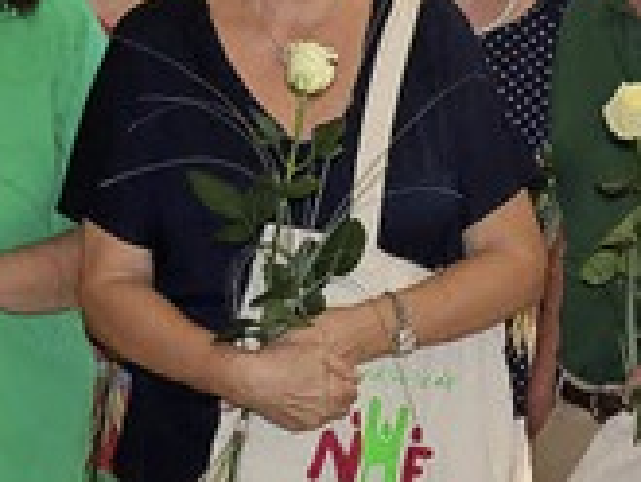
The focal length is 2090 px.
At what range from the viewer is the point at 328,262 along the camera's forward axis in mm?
2228

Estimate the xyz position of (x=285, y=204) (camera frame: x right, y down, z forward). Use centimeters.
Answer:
(-4, -4, 226)

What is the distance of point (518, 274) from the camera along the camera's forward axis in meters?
2.35

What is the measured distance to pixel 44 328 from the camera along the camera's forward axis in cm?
258

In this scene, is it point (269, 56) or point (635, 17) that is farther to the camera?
point (635, 17)

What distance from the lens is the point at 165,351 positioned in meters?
2.28

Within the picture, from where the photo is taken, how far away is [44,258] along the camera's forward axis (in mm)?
2492

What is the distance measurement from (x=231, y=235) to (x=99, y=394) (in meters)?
0.57

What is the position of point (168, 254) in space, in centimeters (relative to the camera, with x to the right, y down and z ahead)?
(-17, 2, 236)

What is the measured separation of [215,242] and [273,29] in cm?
26

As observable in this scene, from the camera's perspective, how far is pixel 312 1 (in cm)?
240

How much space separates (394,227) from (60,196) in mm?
424

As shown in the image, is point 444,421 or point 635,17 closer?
point 444,421

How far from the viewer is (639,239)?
2550 millimetres

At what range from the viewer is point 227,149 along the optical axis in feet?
7.63

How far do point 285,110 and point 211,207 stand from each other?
0.53ft

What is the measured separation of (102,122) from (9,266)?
227 mm

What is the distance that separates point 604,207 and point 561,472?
381 mm

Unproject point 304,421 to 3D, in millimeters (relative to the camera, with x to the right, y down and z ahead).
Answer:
(-16, 194, 2247)

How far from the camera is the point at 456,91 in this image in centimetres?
238
